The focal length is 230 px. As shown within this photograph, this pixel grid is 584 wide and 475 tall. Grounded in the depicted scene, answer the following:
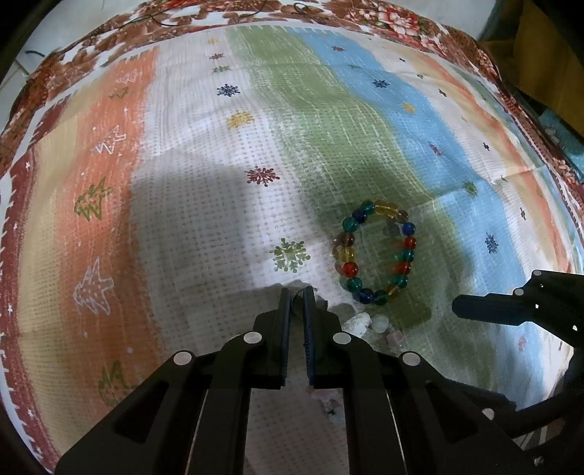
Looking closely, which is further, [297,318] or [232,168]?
[232,168]

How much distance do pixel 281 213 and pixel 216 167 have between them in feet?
0.19

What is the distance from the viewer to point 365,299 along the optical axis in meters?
0.12

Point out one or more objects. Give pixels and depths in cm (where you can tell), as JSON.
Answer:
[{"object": "pale bracelet", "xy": [369, 323]}, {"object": "cloth", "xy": [183, 183], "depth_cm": 13.3}, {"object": "colored bracelet", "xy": [376, 252]}]

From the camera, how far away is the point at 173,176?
13.4 cm

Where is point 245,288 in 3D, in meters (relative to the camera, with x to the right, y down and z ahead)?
(-0.027, 0.025, 0.117)

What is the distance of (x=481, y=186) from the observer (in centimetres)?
18.1

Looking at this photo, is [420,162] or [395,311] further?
[420,162]

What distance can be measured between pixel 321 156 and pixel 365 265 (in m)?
0.09

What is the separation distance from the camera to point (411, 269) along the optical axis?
0.14m

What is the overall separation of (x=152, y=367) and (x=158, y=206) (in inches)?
3.89

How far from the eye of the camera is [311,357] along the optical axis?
0.07 meters

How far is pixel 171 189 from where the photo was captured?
13.0 centimetres

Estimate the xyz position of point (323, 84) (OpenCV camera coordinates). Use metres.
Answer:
(0.031, -0.172, 0.201)

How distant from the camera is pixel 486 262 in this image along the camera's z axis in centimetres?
15.1

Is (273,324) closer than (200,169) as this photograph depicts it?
Yes

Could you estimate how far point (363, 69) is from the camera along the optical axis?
237 mm
